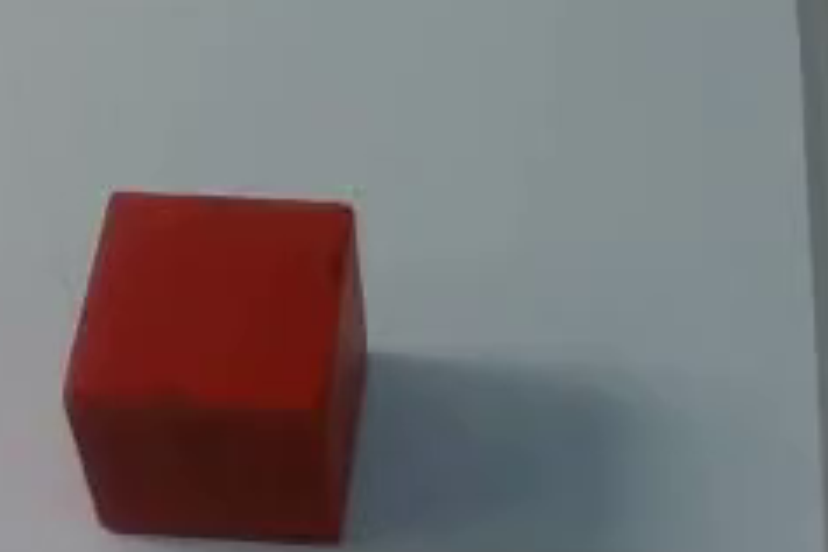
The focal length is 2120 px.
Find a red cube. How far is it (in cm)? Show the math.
Pixel: (218, 365)
Opposite edges: (208, 536), (223, 197)
Span in the image = √((223 − 208)² + (536 − 197)²) = 339 px
True span ≈ 6.9 cm
Distance = focal length × true span / span in the image = 2120 × 6.9 / 339 = 43.2 cm
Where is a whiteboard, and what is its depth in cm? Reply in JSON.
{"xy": [515, 103], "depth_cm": 51.4}
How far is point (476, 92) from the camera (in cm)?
51.7
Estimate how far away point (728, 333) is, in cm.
46.8
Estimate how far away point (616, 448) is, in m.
0.449
